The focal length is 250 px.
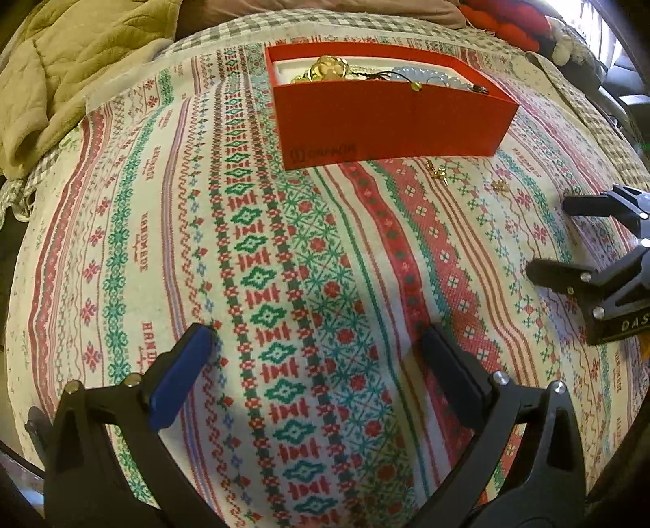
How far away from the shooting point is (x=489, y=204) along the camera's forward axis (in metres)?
0.13

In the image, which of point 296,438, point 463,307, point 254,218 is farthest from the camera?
point 254,218

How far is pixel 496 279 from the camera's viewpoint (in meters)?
0.11

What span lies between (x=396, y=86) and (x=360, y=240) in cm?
8.6

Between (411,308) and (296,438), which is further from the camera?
(411,308)

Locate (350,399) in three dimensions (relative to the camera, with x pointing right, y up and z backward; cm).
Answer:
(1.4, -5.7, -8.7)

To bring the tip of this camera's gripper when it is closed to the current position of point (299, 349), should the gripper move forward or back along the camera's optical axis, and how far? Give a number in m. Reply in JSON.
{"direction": "back", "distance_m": 0.033}

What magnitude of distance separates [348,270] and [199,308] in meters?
0.07

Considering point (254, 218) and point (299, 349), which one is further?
point (254, 218)

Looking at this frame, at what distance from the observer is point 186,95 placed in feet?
0.77

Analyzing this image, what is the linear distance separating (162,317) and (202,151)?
0.384ft

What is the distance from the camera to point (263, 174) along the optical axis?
0.14 m

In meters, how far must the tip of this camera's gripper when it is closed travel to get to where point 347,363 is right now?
0.04

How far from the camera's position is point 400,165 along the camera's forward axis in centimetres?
14.6

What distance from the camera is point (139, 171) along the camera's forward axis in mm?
152

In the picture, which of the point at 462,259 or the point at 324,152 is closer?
the point at 462,259

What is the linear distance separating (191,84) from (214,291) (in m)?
0.28

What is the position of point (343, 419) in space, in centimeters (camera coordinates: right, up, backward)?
(1.1, -6.4, -8.3)

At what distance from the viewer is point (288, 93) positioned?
0.10 m

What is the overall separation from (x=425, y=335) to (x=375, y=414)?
39 mm

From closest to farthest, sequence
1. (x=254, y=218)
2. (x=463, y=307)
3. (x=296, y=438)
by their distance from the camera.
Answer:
(x=296, y=438)
(x=463, y=307)
(x=254, y=218)

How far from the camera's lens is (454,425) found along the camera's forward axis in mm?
79

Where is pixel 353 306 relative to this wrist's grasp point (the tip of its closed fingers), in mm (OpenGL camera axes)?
(17, 14, 24)

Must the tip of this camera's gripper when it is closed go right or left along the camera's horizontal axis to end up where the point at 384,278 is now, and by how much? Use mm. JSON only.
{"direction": "right", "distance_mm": 32}

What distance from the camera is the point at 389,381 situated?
91 mm

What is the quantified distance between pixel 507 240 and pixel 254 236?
5.88 inches

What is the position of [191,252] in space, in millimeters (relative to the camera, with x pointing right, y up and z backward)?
(-64, 2, -119)
